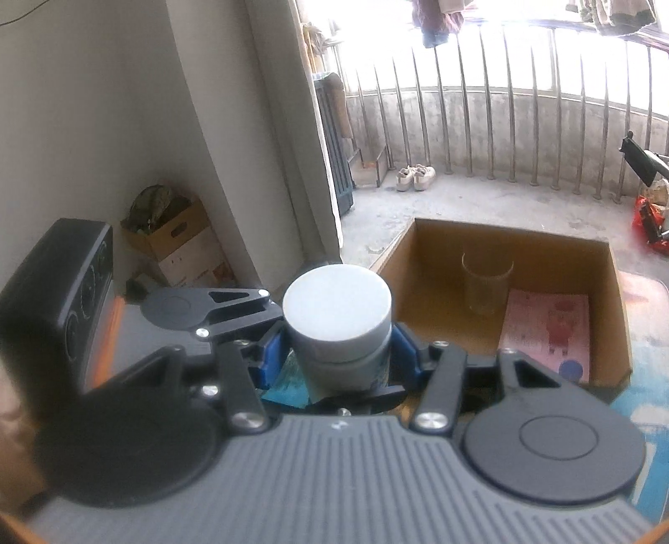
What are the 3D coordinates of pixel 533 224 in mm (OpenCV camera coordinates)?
(996, -179, 1373)

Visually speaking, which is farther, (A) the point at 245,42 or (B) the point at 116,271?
(B) the point at 116,271

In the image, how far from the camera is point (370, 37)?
178.9 cm

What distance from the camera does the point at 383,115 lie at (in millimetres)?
2111

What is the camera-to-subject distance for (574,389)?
2.37 inches

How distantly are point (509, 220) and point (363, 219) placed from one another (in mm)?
826

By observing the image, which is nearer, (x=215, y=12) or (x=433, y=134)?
(x=215, y=12)

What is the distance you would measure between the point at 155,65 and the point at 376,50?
5.011 feet

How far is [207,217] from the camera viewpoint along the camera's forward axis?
130.2 centimetres

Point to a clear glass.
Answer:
(487, 285)

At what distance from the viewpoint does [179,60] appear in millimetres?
821

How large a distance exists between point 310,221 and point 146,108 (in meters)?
0.971

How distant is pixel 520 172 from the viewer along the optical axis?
1.731 m

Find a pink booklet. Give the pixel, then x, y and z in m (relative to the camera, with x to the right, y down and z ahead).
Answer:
(547, 330), at (0.304, 0.105, 0.373)

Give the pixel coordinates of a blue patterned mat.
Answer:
(643, 377)

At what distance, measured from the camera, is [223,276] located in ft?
4.711

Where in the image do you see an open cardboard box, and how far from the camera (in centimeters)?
(502, 232), 41.0 centimeters

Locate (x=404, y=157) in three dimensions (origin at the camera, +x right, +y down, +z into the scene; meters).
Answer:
(0.482, -0.760, 2.210)

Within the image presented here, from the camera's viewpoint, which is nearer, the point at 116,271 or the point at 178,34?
the point at 178,34

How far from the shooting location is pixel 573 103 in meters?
1.248

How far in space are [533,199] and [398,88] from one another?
3.824 feet
